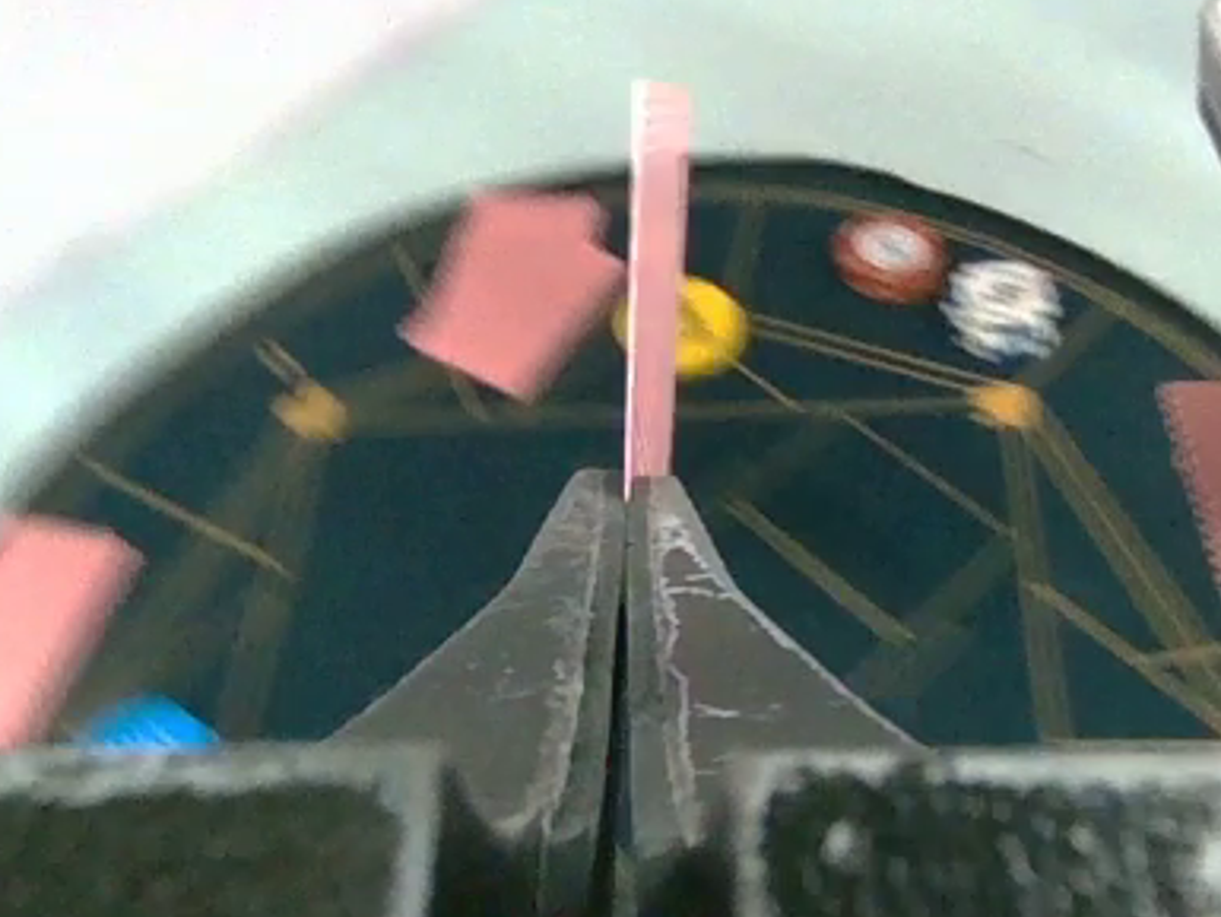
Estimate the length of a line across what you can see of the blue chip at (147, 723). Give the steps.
Actual size ≈ 4.1 cm
Edges: (96, 723), (204, 723)
Size in pixels = 204 − 96 = 108 px
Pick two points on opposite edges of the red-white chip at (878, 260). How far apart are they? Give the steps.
Actual size ≈ 4.8 cm
Edges: (835, 260), (946, 260)
Size in pixels = 946 − 835 = 111 px
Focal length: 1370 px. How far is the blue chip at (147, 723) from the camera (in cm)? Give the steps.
Depth = focal length × actual size ÷ size in pixels = 1370 × 4.1 ÷ 108 = 52.0 cm
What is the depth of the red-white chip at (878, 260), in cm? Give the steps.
Depth = focal length × actual size ÷ size in pixels = 1370 × 4.8 ÷ 111 = 59.2 cm
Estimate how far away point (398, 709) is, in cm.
8.6
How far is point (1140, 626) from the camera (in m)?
0.477
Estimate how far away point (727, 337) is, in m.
0.585
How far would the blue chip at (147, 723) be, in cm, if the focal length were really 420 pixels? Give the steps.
Depth = focal length × actual size ÷ size in pixels = 420 × 4.1 ÷ 108 = 15.9 cm
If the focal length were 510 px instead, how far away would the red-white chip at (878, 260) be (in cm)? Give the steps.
Depth = focal length × actual size ÷ size in pixels = 510 × 4.8 ÷ 111 = 22.1 cm
